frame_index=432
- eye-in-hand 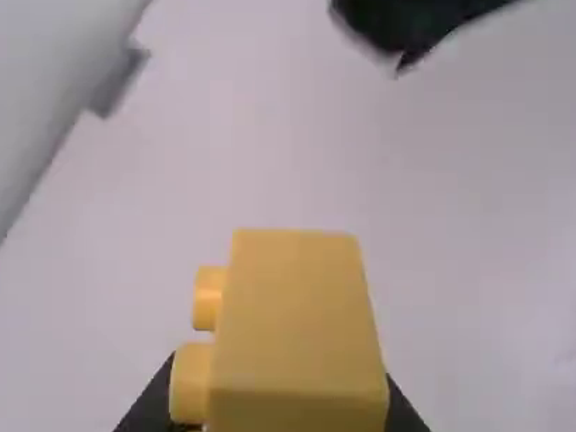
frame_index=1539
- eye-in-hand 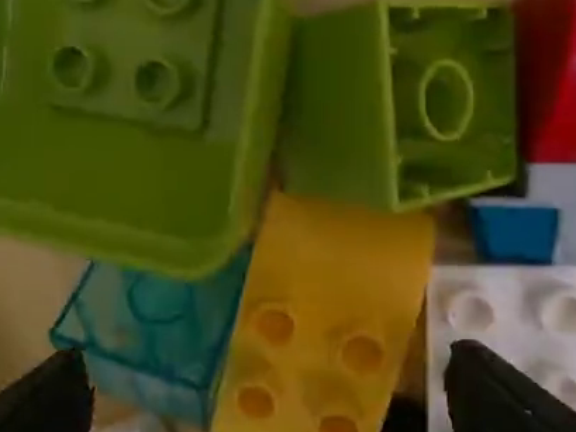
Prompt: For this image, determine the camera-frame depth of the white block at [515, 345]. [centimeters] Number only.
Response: 11.2

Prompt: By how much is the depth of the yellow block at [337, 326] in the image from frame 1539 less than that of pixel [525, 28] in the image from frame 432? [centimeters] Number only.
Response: 22.6

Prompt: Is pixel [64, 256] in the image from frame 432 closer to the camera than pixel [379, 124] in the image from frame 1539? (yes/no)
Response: no

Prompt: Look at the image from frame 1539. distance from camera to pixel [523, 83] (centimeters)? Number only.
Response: 9.5

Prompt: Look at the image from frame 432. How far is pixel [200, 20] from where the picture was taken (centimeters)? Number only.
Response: 42.2

